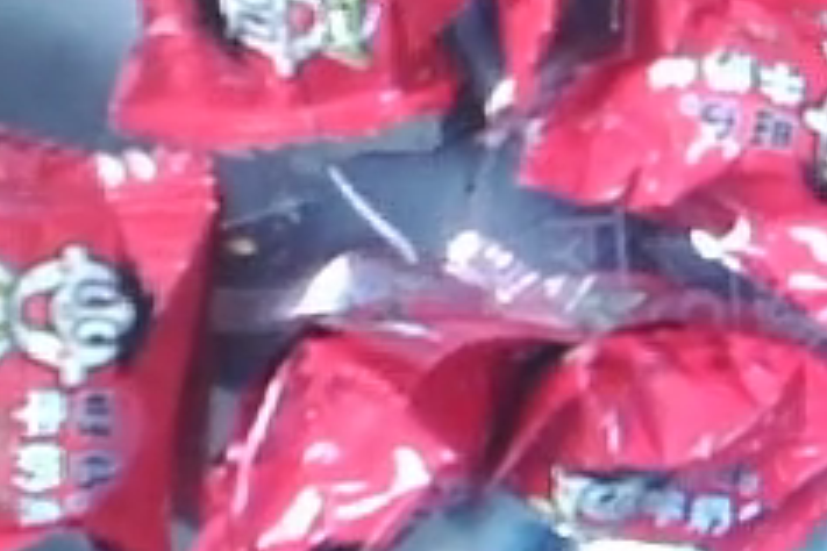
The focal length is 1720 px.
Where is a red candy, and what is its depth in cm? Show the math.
Location: (724, 441)
Edge pixels: (684, 542), (746, 331)
Span in pixels = sqrt((746 - 684)**2 + (542 - 331)**2) = 220 px
Actual span ~ 2.0 cm
Depth = focal length * actual span / span in pixels = 1720 * 2.0 / 220 = 15.6 cm
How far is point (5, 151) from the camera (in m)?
0.158
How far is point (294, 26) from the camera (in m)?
0.149
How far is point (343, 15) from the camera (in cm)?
14.8
